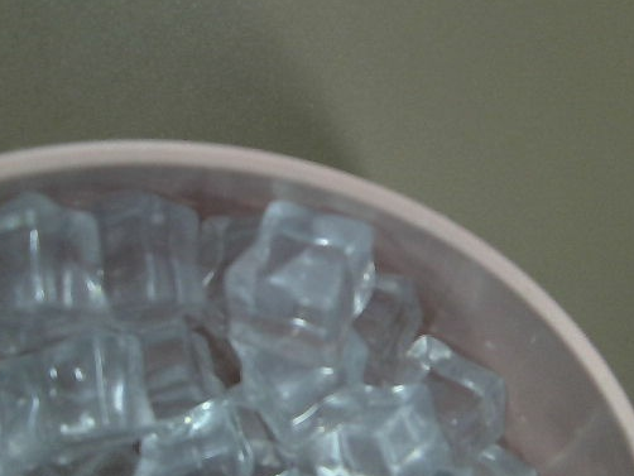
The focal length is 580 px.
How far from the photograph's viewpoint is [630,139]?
0.216m

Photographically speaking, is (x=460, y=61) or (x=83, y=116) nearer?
(x=83, y=116)

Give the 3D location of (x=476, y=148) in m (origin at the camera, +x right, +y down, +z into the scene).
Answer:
(0.054, -0.031, 0.204)

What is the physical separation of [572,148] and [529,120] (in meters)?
0.019

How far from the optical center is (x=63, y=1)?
0.561 ft

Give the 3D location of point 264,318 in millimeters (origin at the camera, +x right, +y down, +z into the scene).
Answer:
(-11, 18, 126)

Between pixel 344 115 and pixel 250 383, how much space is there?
3.89 inches

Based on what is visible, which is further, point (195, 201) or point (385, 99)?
point (385, 99)

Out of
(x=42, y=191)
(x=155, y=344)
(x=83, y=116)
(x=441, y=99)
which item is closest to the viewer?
(x=42, y=191)

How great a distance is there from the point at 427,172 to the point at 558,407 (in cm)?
9.8

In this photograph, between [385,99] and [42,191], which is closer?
[42,191]

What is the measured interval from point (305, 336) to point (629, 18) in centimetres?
17.0

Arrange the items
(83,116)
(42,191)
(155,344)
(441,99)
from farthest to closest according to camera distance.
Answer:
(441,99) > (83,116) > (155,344) > (42,191)

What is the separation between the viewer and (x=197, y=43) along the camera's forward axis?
7.11 inches

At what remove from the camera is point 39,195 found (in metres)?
0.103

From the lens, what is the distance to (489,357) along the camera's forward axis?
13.2cm

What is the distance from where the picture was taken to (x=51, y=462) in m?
0.124

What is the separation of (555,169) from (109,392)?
0.166m

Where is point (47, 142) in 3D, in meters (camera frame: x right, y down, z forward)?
(-0.082, -0.029, 0.174)

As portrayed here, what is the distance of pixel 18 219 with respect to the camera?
0.337 ft

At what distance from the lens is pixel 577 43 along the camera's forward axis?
0.208 meters

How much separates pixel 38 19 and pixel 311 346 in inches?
4.99

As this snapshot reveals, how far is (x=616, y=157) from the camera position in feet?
0.708
